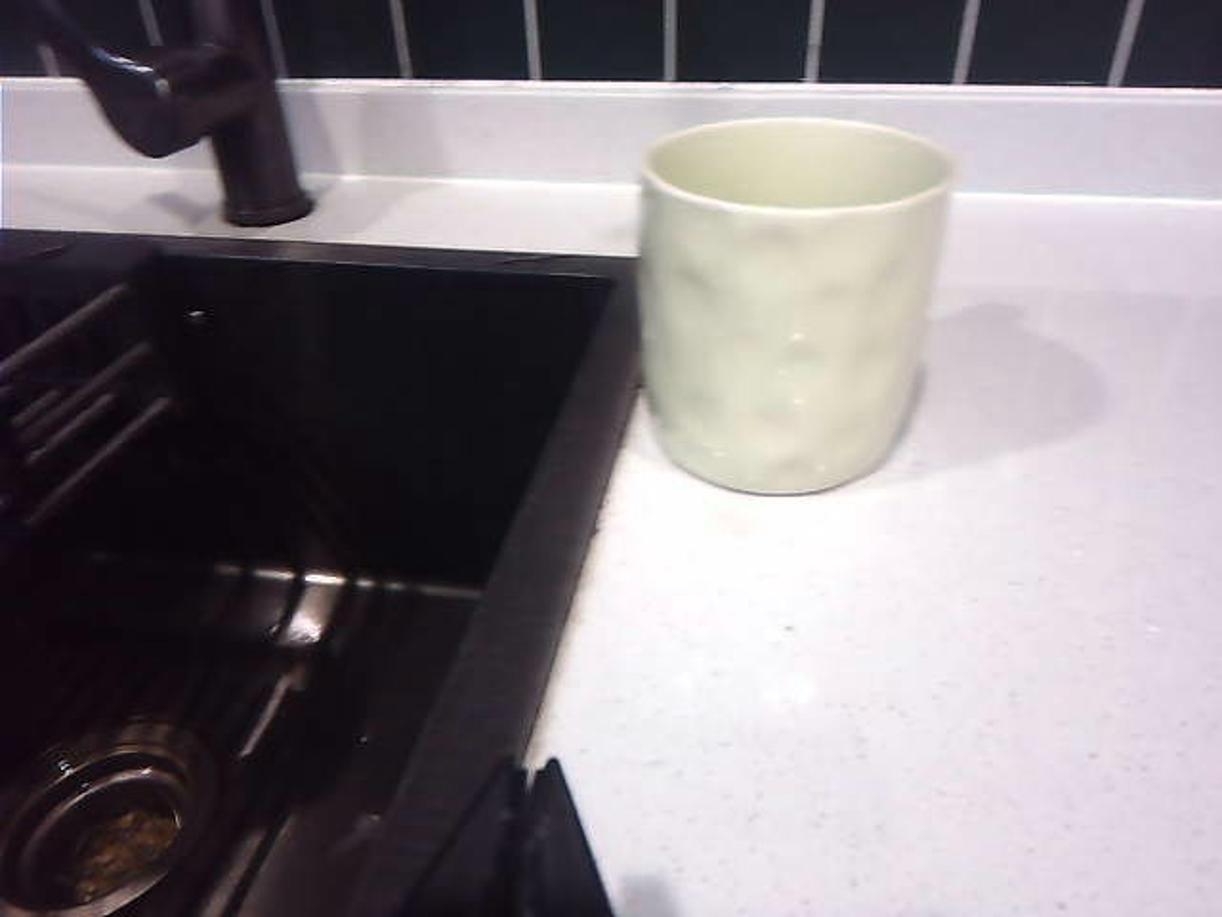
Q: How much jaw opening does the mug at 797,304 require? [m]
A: About 0.084 meters.
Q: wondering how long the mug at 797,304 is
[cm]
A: About 11.8 centimeters.
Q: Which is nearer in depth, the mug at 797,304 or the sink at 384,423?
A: The mug.
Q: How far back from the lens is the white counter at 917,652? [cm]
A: About 21.8 centimeters.
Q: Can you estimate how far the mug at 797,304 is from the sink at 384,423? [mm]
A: About 281 millimeters.
